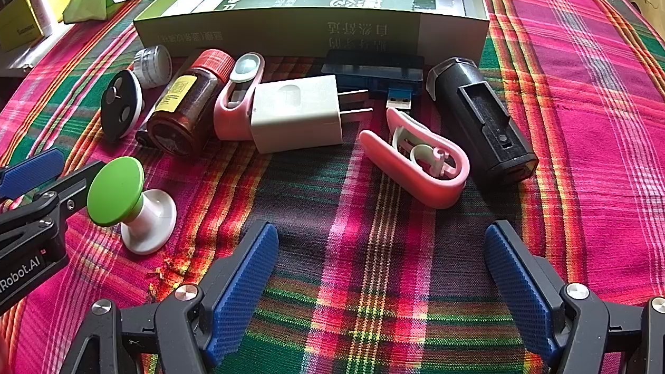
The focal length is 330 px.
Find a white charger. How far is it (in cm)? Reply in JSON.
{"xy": [294, 114], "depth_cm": 13.7}
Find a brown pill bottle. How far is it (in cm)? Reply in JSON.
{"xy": [179, 126], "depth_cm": 12.4}
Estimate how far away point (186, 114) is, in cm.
12.8
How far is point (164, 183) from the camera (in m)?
0.135
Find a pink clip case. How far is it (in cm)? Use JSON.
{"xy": [437, 186], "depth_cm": 11.7}
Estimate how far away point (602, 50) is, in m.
0.210
